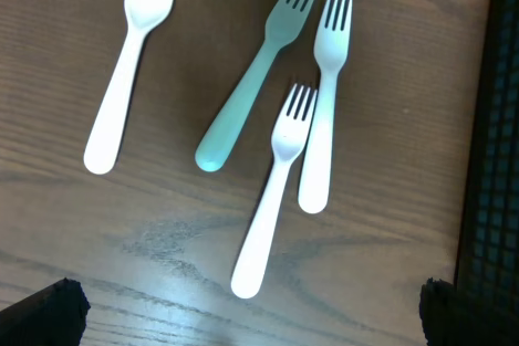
If the camera image were accidentally flipped horizontally twice, which side of the gripper would the white spoon located at (128, 67) be on, left or right?
Answer: left
Would an arrow drawn from the gripper pointing toward the white spoon located at (128, 67) aim to the left or right?
Answer: left
